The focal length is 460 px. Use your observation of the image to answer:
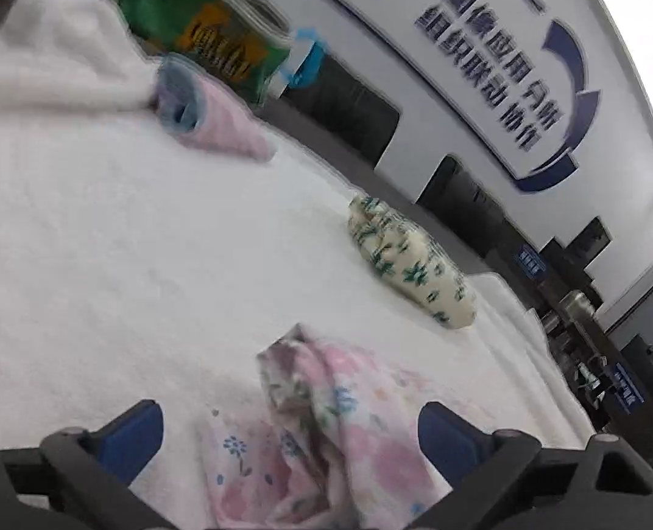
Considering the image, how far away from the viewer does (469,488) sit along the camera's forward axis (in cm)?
7.2

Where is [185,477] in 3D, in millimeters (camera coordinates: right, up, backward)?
(-52, -80, -151)

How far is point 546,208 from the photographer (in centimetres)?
347.4

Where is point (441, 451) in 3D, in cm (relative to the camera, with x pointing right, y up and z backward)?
(3.5, -5.4, -12.2)

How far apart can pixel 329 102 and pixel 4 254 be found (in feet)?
5.376

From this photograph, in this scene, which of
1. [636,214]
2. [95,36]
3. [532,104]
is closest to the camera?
[95,36]

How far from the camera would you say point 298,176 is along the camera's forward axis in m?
0.564

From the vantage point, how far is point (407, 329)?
0.442m

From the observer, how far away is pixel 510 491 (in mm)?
73

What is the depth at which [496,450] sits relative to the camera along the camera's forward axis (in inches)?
3.80

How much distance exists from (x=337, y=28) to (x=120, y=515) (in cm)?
269.1

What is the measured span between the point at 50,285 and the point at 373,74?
8.841 ft

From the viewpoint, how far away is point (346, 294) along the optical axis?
0.394 meters

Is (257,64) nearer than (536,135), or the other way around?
(257,64)

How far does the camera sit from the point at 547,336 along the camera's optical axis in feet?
3.284

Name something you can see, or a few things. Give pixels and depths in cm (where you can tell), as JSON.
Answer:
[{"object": "pink roll", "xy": [214, 122], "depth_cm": 39.6}, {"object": "pink floral garment", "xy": [329, 445]}, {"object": "green bag", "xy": [201, 25], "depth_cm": 56.8}]

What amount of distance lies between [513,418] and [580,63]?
3.276 metres

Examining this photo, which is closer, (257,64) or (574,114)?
(257,64)
